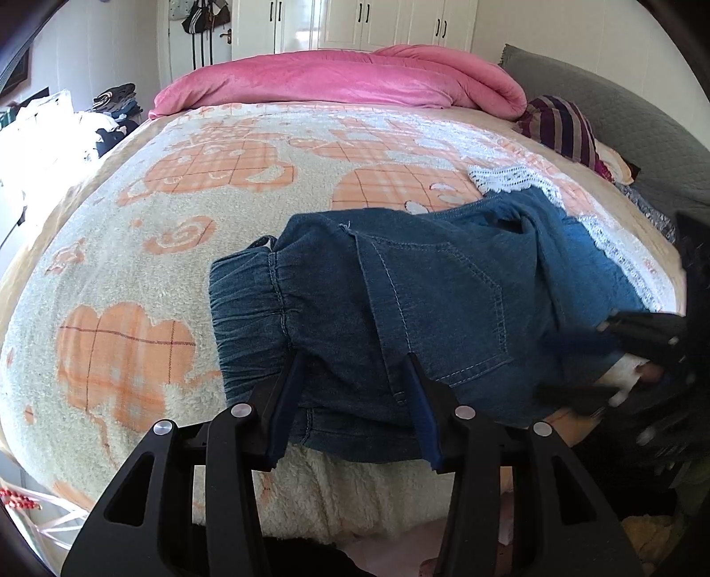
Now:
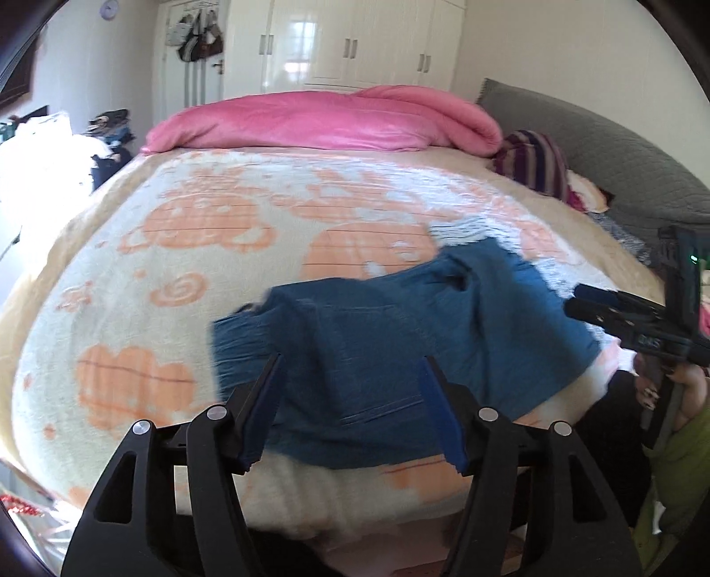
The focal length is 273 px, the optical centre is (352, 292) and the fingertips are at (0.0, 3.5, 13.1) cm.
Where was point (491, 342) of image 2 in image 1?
[557, 295]
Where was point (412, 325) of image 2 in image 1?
[474, 269]
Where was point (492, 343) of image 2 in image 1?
[559, 296]
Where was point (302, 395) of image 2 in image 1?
[342, 363]
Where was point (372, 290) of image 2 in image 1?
[421, 225]
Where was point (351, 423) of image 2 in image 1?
[408, 399]
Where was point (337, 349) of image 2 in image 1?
[384, 296]
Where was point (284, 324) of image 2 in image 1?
[313, 261]
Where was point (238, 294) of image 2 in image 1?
[251, 234]
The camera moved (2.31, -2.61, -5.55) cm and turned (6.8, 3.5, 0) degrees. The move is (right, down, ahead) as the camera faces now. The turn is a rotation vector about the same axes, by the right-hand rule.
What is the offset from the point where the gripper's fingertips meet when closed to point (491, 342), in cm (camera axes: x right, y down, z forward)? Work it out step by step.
Same point in image 1: (557, 295)
Lens distortion: too large to triangulate
Depth by eye: about 26.1 cm
Right of the camera: about 14.8 cm
Down from the camera: about 5.4 cm
From the fingertips = (right, down, depth) - fingertips = (14.8, 5.4, 26.1) - (0.0, 3.5, 13.1) = (14.8, 1.9, 13.0) cm
Between the fingers? no
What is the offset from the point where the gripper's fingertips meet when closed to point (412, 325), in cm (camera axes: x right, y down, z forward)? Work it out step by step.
Same point in image 1: (474, 269)
Lens distortion: too large to triangulate
Depth by eye: about 25.7 cm
Right of the camera: about 5.8 cm
Down from the camera: about 3.2 cm
From the fingertips = (right, down, depth) - fingertips = (5.8, 3.2, 25.7) - (0.0, 3.5, 13.1) = (5.8, -0.3, 12.6) cm
Between the fingers? no
